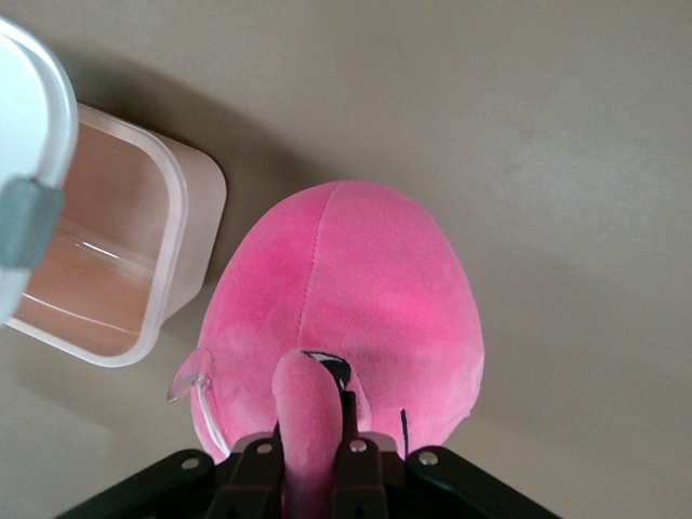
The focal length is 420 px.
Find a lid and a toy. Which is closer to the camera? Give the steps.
Lid: at (37, 96), depth ≈ 28.6 cm
Toy: at (347, 278), depth ≈ 17.9 cm
Compare the depths: 17.9 < 28.6
Closer: toy
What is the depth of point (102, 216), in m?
0.511
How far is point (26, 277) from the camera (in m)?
0.313
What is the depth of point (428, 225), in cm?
19.5
